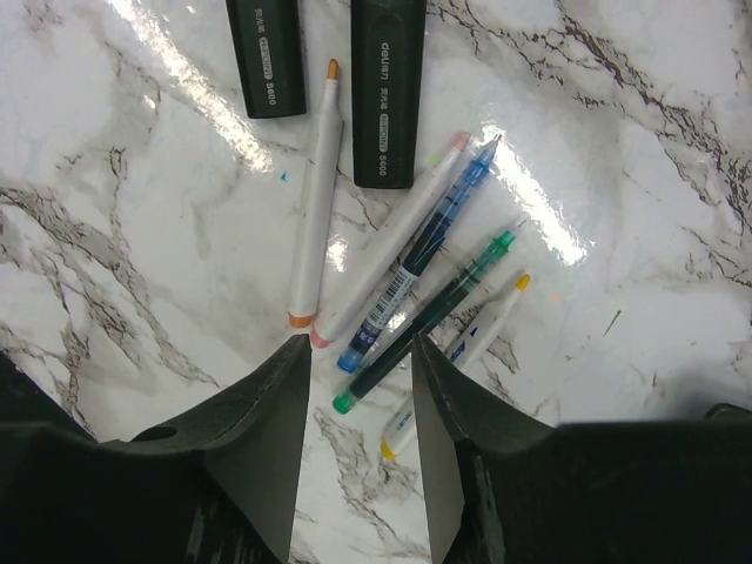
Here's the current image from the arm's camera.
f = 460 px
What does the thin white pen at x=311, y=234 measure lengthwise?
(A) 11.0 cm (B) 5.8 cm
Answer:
(A)
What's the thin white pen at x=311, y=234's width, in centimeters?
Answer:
1.3 cm
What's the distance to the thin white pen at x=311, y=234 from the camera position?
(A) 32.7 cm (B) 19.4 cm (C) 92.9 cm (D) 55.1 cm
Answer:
(B)
